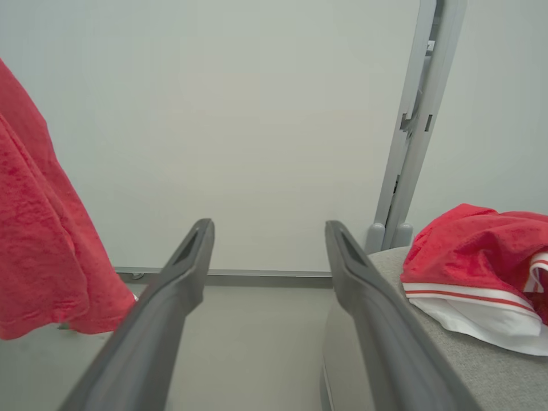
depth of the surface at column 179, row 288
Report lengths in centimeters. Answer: Maybe 7.9 cm.
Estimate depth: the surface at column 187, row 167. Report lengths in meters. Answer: The camera is 0.631 m from the surface at column 187, row 167.
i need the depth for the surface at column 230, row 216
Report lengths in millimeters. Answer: Maybe 691 mm.
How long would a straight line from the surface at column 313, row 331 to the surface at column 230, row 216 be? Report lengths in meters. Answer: Looks like 0.352 m.
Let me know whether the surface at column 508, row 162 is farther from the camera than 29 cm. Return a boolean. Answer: true
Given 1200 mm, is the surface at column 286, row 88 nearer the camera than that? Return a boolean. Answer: true
